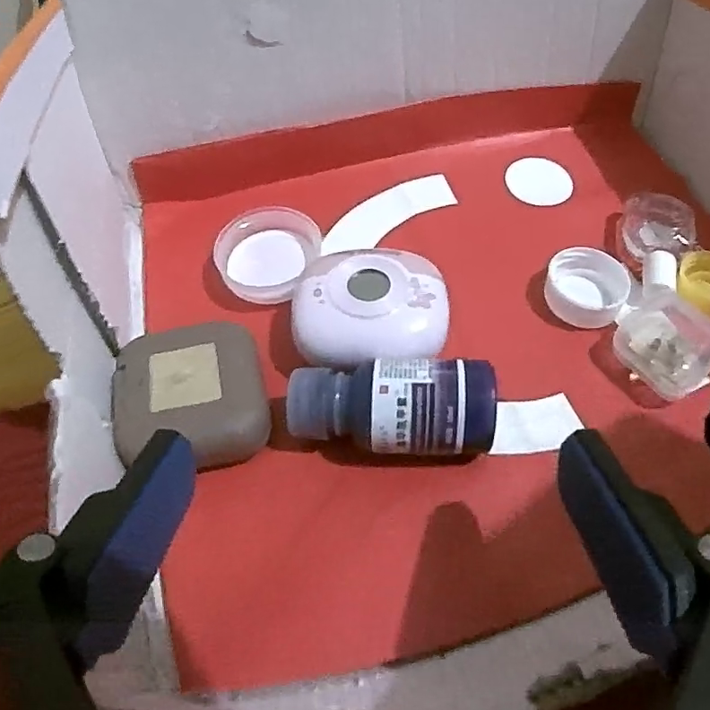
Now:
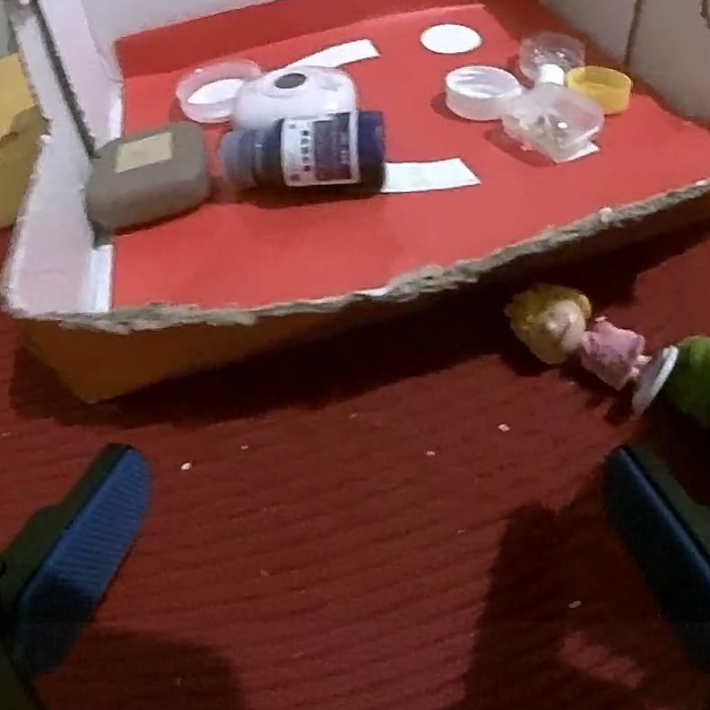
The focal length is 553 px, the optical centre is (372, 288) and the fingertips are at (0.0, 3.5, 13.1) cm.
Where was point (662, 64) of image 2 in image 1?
out of view
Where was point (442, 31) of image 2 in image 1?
[529, 169]
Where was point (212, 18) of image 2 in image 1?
[253, 139]
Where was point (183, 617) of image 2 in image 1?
out of view
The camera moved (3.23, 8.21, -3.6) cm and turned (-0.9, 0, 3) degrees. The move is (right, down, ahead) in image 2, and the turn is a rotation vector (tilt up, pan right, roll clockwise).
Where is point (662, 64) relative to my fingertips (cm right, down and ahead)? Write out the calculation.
In image 1: out of view, so can't triangulate
Depth by eye ≈ 23.4 cm
Right of the camera ≈ 14.5 cm
Down from the camera ≈ -11.3 cm
Offset = (right, down, depth) − fingertips = (14.5, -11.3, 23.4) − (0.0, 3.5, 13.1) = (14.5, -14.8, 10.3) cm
If I closed now, would that point be between the fingertips? no
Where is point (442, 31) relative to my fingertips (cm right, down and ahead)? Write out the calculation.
In image 1: (529, 169)
Lens distortion: too large to triangulate
Depth by eye ≈ 28.7 cm
Right of the camera ≈ 3.9 cm
Down from the camera ≈ -14.5 cm
Offset = (right, down, depth) − fingertips = (3.9, -14.5, 28.7) − (0.0, 3.5, 13.1) = (3.9, -18.0, 15.6) cm
If I closed now, would that point be between the fingertips? no
